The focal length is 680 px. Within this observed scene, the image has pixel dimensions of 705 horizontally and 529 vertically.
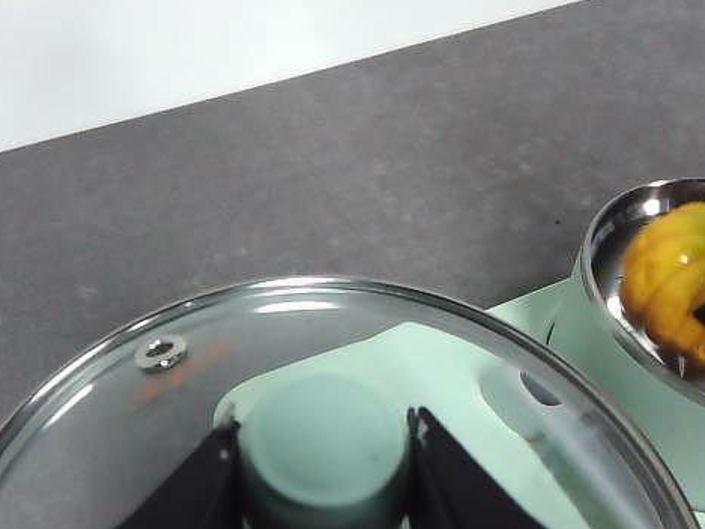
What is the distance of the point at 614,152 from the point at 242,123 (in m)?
0.345

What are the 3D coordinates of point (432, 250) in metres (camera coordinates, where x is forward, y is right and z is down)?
(0.544, 0.063, -0.011)

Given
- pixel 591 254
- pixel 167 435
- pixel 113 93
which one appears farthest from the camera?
pixel 113 93

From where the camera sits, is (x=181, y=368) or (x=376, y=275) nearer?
(x=181, y=368)

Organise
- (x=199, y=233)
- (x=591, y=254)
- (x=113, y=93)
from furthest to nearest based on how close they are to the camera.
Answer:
(x=113, y=93), (x=199, y=233), (x=591, y=254)

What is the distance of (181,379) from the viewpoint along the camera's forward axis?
0.170m

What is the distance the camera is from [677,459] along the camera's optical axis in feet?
1.069

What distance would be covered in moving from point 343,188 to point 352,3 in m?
0.214

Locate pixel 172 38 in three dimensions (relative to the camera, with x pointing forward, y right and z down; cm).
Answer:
(61.6, -16.3, -20.5)

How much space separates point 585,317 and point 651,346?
37 millimetres

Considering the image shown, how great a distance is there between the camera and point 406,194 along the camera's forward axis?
588 mm

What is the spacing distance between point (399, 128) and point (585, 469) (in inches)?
20.45

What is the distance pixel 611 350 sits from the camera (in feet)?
1.071

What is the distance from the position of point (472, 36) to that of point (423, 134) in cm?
19.2

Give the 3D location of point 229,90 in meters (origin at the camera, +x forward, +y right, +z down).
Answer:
(0.681, -0.123, -0.174)

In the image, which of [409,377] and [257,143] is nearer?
[409,377]

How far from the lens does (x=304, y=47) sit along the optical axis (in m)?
0.690

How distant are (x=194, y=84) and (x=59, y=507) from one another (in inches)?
22.27

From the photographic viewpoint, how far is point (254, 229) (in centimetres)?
55.4

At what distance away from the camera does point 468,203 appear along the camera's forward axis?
1.913 ft

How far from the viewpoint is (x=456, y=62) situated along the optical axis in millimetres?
735

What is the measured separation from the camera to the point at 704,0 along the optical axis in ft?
2.743

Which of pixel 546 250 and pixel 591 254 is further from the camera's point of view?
pixel 546 250
